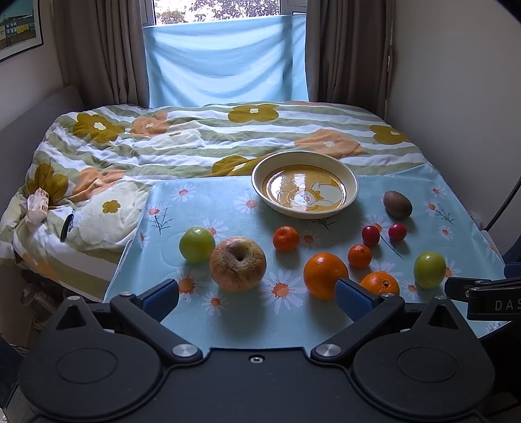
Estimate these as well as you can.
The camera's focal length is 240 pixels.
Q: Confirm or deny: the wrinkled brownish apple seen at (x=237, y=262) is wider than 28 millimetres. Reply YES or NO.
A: YES
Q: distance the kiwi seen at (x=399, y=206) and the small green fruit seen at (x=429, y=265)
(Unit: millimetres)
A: 142 millimetres
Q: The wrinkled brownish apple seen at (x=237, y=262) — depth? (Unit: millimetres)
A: 285 millimetres
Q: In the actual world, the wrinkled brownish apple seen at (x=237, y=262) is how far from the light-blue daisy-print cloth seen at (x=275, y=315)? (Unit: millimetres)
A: 84 millimetres
